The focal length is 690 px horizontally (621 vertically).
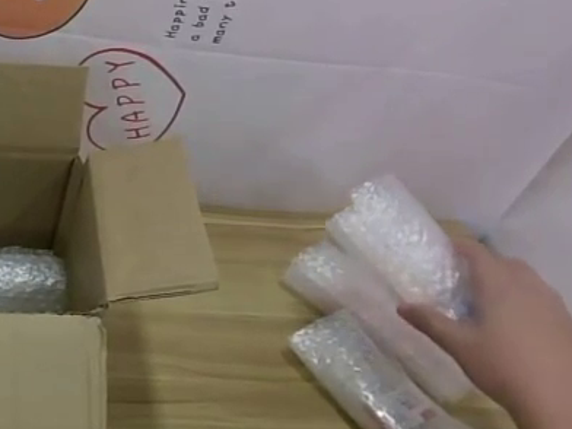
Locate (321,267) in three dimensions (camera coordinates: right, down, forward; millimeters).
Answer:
(30, 57, 750)

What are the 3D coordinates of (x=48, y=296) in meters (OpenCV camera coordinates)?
(-0.170, 0.072, 0.506)

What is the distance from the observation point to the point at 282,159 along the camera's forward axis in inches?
30.76

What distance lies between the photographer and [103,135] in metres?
0.69

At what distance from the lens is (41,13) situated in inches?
22.21

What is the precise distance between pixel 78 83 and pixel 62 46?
132mm

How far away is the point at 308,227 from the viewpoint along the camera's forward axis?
0.83 m

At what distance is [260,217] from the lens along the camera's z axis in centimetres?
84.3

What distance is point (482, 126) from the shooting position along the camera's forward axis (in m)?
0.81

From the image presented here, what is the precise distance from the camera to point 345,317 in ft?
2.29

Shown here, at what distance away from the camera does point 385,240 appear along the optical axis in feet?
2.01

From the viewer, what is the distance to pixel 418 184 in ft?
2.80

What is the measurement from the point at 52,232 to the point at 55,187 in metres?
0.05

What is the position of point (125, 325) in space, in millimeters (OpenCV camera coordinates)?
(-143, 116, 649)
